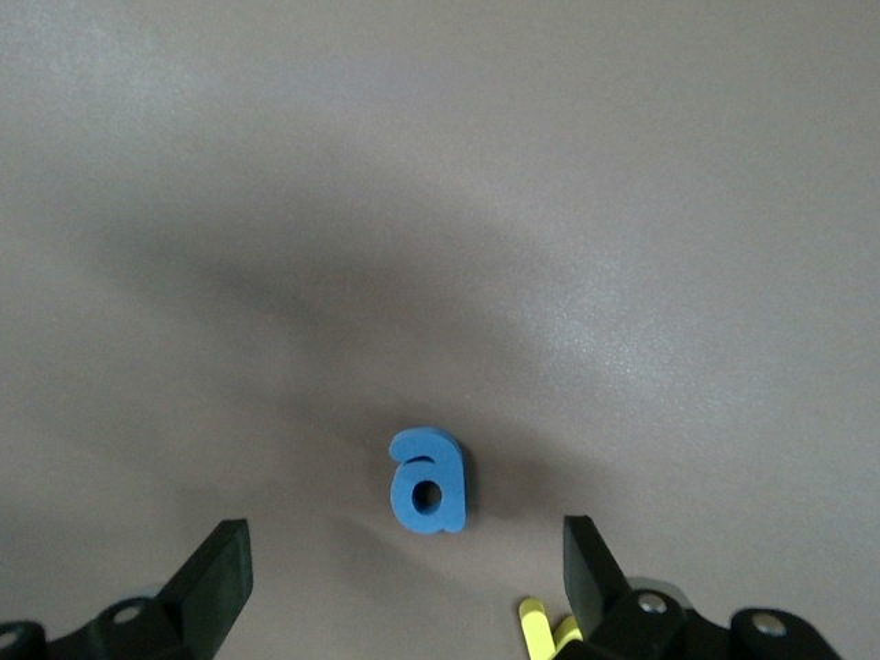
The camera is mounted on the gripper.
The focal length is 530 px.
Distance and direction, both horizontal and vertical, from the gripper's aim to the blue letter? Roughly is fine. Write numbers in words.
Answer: Right: six millimetres, up: twenty-two millimetres.
